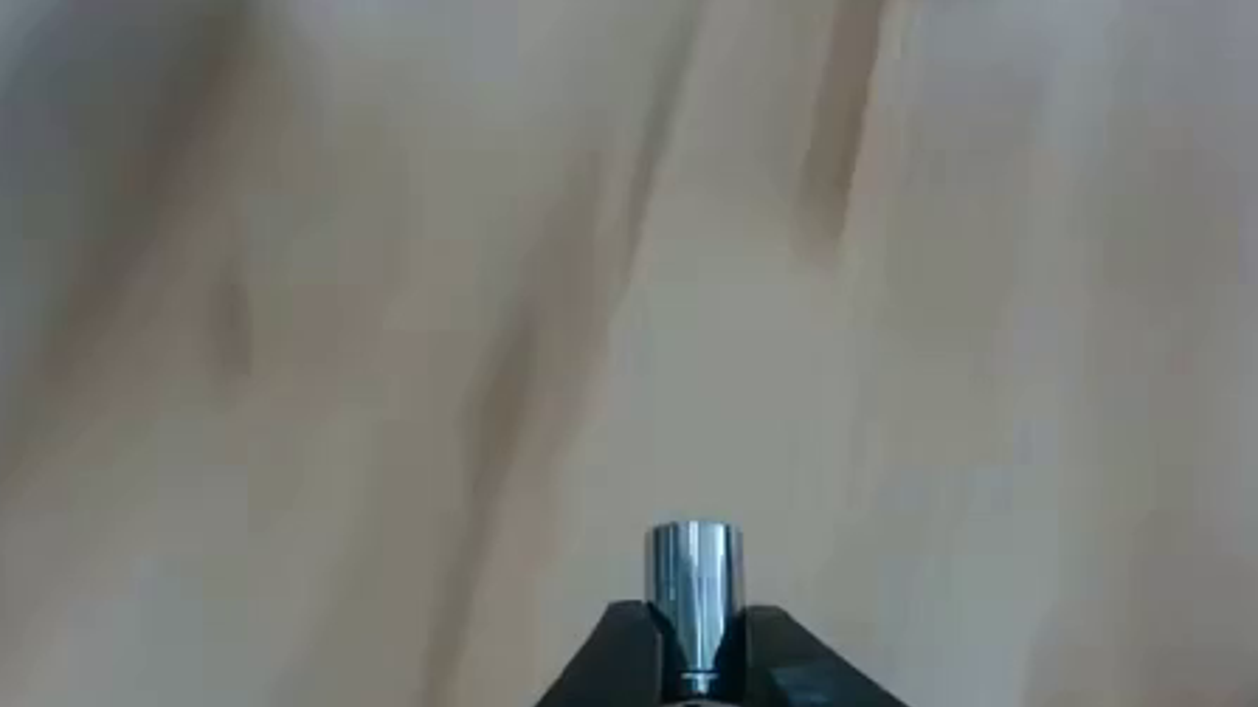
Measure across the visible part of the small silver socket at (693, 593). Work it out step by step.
Actual size ≈ 2.1 cm
Endpoints: (693, 522), (693, 699)
Size in the image = 699 − 522 = 177 px
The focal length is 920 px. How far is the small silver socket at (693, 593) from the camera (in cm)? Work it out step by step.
Depth = focal length × actual size / size in the image = 920 × 2.1 / 177 = 10.9 cm
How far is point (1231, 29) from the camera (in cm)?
19.6
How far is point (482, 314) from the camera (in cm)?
19.0
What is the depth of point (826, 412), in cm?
17.2
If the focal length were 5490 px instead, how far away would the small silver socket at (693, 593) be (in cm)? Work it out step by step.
Depth = focal length × actual size / size in the image = 5490 × 2.1 / 177 = 65.1 cm
